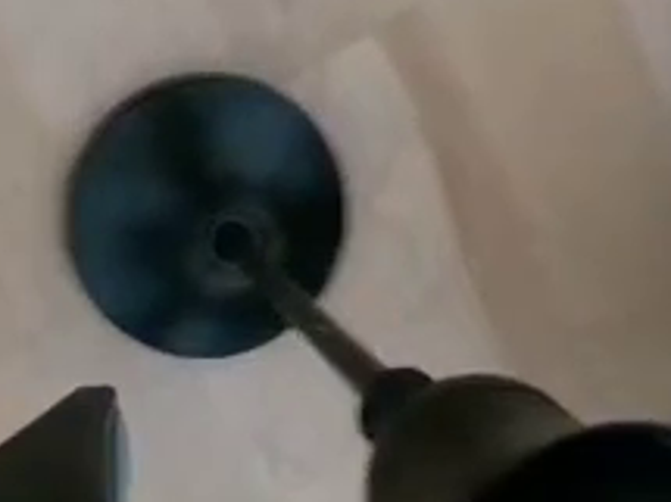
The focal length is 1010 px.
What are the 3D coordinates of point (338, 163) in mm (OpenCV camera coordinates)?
(0, -21, 250)

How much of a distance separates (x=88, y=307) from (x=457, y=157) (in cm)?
9.9

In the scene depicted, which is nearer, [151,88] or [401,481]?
[401,481]

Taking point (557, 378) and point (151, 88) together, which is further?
point (557, 378)

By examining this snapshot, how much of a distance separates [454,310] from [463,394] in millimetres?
161

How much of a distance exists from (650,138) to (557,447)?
20.2 cm

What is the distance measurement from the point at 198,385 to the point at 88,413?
6.07 inches

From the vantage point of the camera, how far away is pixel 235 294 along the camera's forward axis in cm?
23.8

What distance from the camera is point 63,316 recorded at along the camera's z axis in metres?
0.234

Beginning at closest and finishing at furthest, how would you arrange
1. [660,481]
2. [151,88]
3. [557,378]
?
[660,481], [151,88], [557,378]

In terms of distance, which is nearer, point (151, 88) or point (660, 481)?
point (660, 481)

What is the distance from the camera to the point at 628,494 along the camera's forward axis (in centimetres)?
8.2

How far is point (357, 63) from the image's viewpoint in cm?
24.8

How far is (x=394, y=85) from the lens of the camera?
0.252m

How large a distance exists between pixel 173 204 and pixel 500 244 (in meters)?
0.088

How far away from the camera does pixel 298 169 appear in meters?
0.242

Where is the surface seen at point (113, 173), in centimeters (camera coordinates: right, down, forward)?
(-5.1, -1.8, 22.9)

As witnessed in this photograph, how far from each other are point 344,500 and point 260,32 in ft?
0.398

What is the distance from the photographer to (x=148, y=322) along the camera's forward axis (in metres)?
0.235

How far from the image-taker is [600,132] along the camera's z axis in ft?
0.894

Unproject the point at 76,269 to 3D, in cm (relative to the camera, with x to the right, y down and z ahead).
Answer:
(-6.1, 0.4, 23.0)

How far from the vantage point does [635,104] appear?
0.901ft

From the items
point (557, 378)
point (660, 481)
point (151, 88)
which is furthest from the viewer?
point (557, 378)
